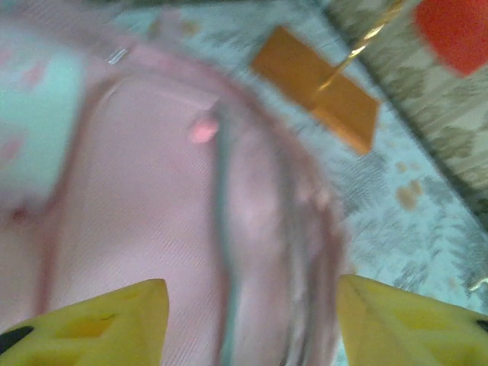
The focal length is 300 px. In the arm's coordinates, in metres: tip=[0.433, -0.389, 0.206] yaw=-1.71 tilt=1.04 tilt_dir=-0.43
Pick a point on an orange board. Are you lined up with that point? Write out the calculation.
Orange board: pixel (316, 99)
Where the gripper would land if it went straight down: (154, 330)
Offset right in the image ≈ 0.175 m
Offset up in the image ≈ 0.292 m
Image right, in the arm's axes = (cos(yaw), sin(yaw)) = (cos(-1.71), sin(-1.71)) = (-0.139, -0.990)
Image up, in the arm's axes = (-sin(yaw), cos(yaw)) = (0.990, -0.139)
Move = offset right × image right + offset up × image up = 0.175 × (-0.139, -0.990) + 0.292 × (0.990, -0.139) = (0.265, -0.214) m
New position = tip + move = (0.433, -0.389) + (0.265, -0.214) = (0.698, -0.603) m
Length of the move = √(0.265² + (-0.214)²) = 0.341 m
Lined up (within 0.02 m)? 0.341 ≥ 0.02, so no
